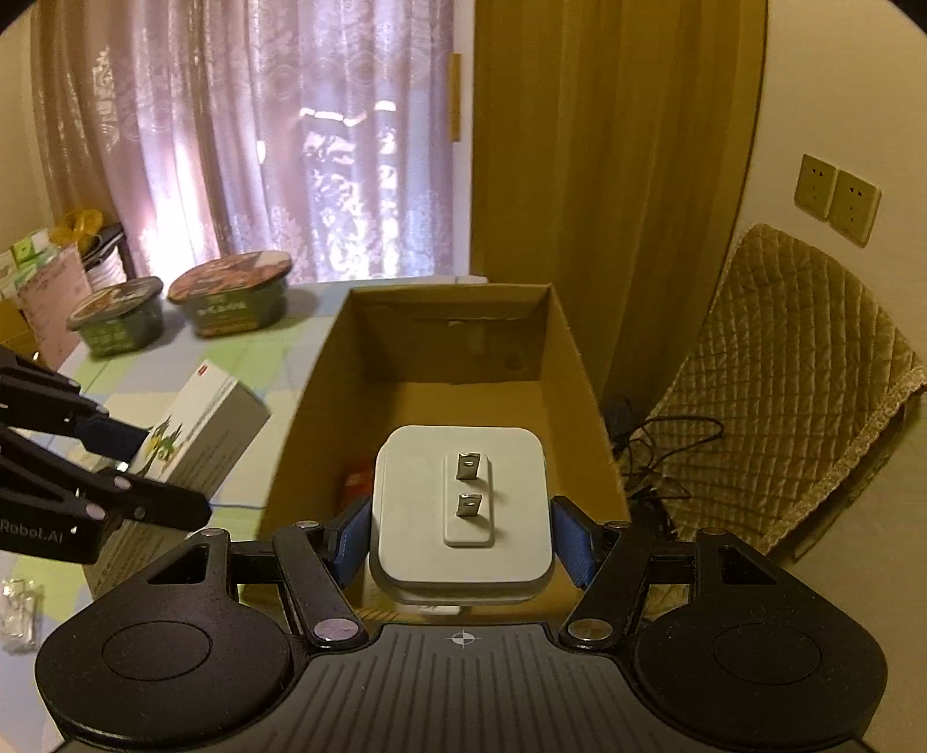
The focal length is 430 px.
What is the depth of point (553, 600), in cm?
31.0
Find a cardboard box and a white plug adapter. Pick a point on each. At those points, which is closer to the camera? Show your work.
Cardboard box: at (416, 354), depth: about 48.1 cm
White plug adapter: at (462, 513), depth: about 11.7 cm
Compare the depths: 11.7 < 48.1
Closer: white plug adapter
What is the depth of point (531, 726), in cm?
3.9
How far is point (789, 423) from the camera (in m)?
0.479
